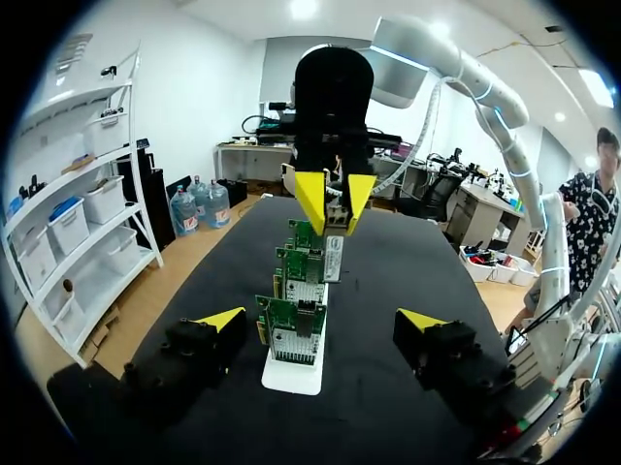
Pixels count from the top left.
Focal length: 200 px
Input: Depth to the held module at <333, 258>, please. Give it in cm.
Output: I'd say 14.0 centimetres.
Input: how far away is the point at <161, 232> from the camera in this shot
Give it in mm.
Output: Roughly 1440 millimetres from the viewpoint.
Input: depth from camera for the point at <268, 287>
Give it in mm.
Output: Approximately 379 millimetres.
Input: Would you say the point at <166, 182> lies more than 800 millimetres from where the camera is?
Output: Yes
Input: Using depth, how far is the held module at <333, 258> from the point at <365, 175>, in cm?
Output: Somewhere around 6.4 centimetres.
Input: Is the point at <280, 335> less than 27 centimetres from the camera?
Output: Yes
